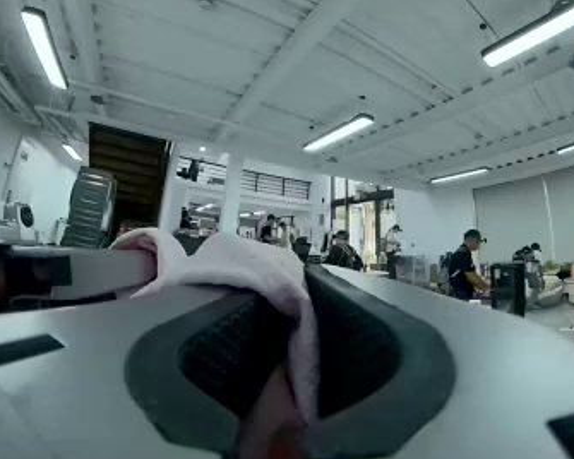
Can you tell how far the spot at pixel x=276, y=79 is from the camera (m)? Leave out the unit.
=> 2.07
Of the spot at pixel x=475, y=151 and the spot at pixel x=232, y=113, which one is farther from the camera?
=> spot at pixel x=475, y=151
What depth does the camera see the spot at pixel x=376, y=16 at (m)? Leave out the unit.
=> 1.39
The spot at pixel x=336, y=95: less than 5 m from camera? Return a boolean.
=> true
3 m: is the spot at pixel x=406, y=31 farther than that from the camera? Return a boolean.
=> false
Tell me how far it is between the spot at pixel x=232, y=113 and the spot at pixel x=441, y=98. Give it in m. Leave out the unit.
=> 2.64
Give me the direct distance from the spot at pixel x=406, y=31 to the spot at pixel x=336, y=95. Give it in m. Leave out the unit.
=> 1.16
